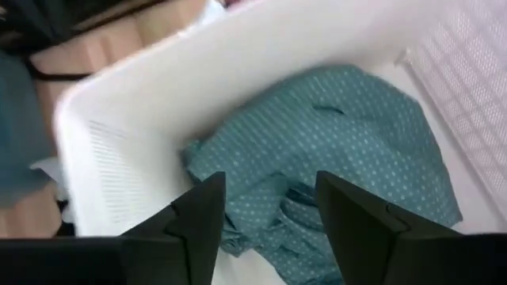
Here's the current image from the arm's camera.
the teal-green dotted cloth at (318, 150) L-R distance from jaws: Right: 1.9in
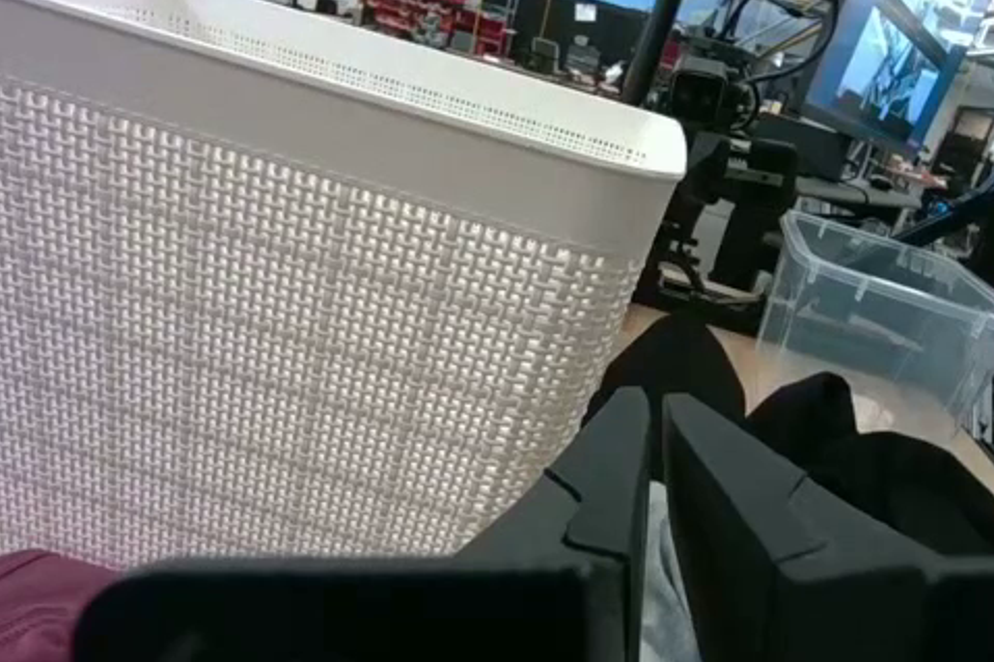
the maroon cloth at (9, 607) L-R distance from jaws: Left: 8.0in
